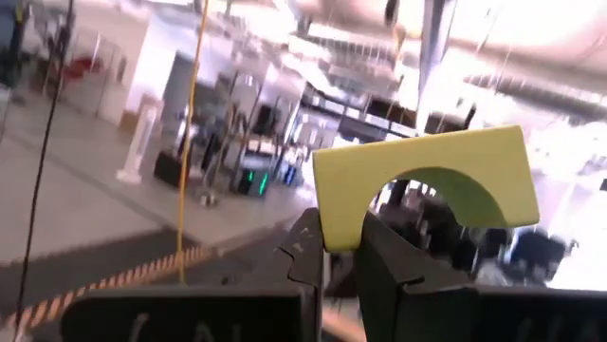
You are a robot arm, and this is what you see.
The scene depth at the point at <496, 222> is 0.3ft.
From the point at <474, 54> to the point at <131, 64> it is 16.6ft.
In the comparison between the point at <131, 64> and the point at <474, 54>, the closer to the camera is the point at <474, 54>.
The camera sees the point at <442, 237> at a depth of 1.3ft.
From the camera's viewpoint, the farther of the point at <163, 275> and the point at <111, 29> is the point at <111, 29>.
